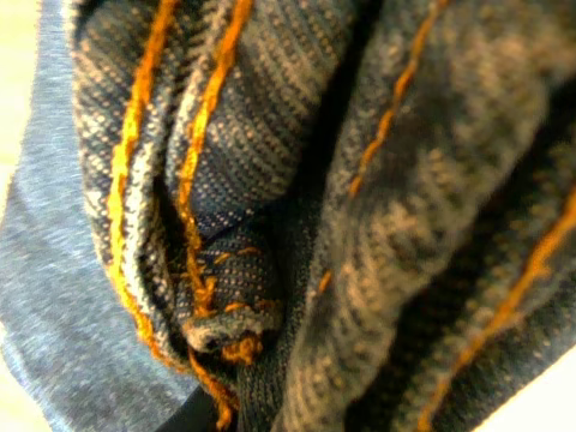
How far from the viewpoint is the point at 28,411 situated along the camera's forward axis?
0.33 metres

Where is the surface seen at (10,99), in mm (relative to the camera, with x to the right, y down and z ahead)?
(-191, -81, 274)

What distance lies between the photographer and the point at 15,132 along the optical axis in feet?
0.92

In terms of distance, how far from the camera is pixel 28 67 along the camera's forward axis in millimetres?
263

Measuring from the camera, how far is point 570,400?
171 mm

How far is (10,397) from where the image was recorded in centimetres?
33.9

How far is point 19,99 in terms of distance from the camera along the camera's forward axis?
271mm

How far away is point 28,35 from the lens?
0.844 feet

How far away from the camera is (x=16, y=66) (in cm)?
26.7

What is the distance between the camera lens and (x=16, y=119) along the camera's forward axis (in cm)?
27.6
